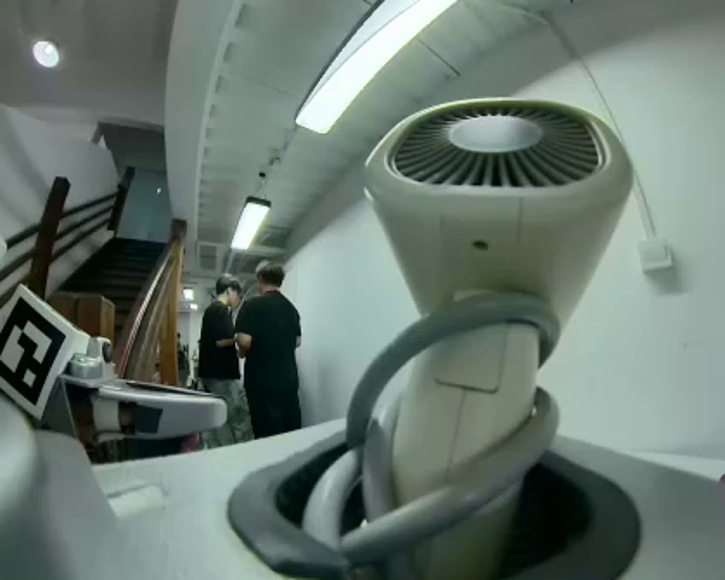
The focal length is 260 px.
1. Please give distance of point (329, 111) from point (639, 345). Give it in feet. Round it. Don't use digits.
five feet
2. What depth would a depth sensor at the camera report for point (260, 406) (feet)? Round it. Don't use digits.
six feet
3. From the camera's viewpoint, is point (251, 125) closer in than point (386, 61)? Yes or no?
no
